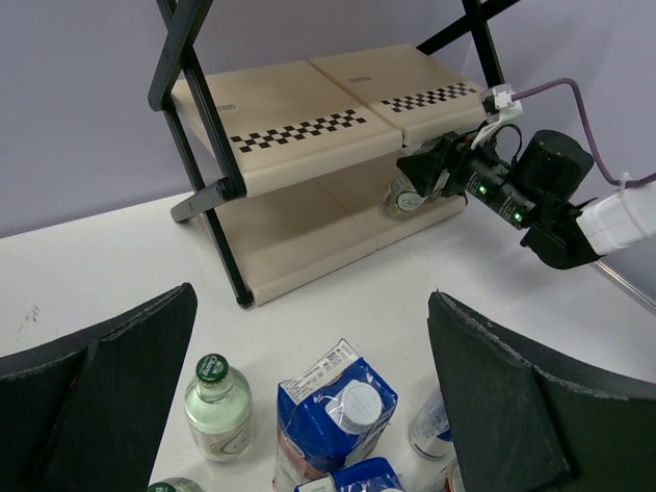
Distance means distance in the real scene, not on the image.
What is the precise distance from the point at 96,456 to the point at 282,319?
19.80 inches

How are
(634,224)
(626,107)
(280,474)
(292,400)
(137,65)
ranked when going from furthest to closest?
(626,107) → (137,65) → (634,224) → (280,474) → (292,400)

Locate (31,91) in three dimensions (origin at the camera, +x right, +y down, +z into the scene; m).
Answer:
(-0.392, -0.205, 0.534)

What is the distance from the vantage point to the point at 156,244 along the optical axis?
0.66 m

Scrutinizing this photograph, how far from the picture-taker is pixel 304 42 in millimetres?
695

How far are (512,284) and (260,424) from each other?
46.8 centimetres

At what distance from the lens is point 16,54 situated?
50.2 cm

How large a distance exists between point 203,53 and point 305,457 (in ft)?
1.91

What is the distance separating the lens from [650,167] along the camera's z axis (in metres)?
0.69

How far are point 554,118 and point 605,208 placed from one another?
1.486ft

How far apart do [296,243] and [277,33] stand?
1.129 ft

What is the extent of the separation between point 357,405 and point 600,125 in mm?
735

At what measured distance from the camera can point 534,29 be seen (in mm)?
777

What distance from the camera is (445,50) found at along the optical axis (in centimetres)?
88.8

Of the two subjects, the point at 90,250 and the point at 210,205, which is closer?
the point at 210,205

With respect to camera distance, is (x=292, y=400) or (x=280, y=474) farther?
(x=280, y=474)

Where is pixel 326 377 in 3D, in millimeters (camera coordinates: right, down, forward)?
(-1, 92, 285)

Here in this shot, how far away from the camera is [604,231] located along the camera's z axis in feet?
1.42

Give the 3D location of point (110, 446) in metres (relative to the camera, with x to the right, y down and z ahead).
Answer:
(-0.050, 0.047, 0.093)

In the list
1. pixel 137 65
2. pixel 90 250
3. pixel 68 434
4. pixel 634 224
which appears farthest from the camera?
pixel 90 250

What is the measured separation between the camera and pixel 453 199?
79.7 centimetres

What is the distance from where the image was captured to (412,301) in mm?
637

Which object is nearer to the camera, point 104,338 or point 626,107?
point 104,338
